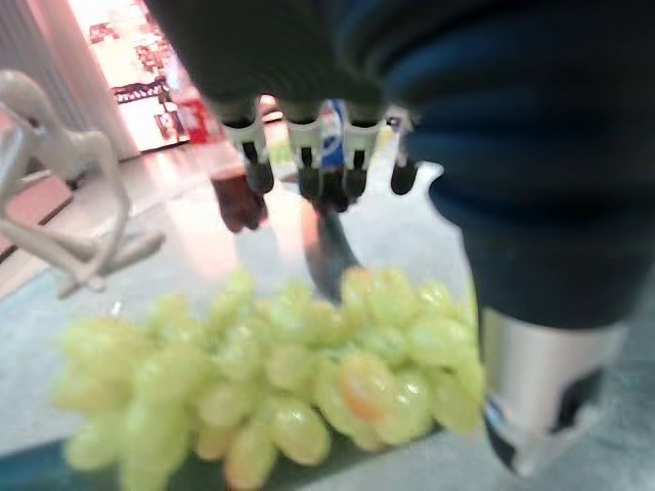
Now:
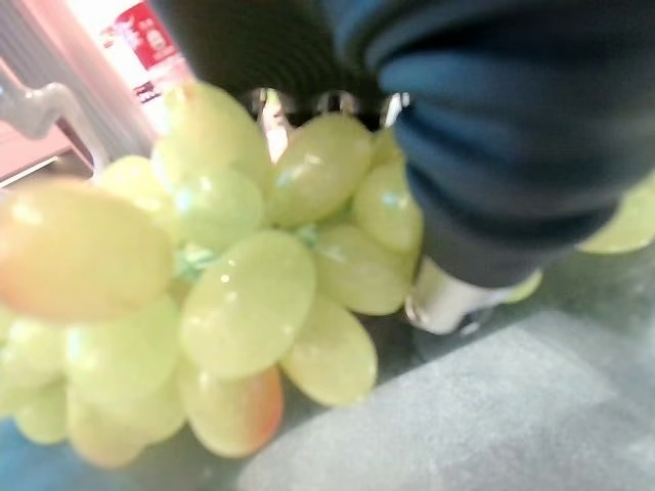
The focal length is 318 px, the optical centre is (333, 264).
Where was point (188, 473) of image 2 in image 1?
out of view
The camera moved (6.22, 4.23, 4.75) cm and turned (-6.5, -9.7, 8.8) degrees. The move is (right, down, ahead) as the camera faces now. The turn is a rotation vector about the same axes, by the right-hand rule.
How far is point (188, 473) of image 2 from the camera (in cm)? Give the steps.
Same point in image 1: out of view, so can't triangulate
Depth ≈ 12.1 cm
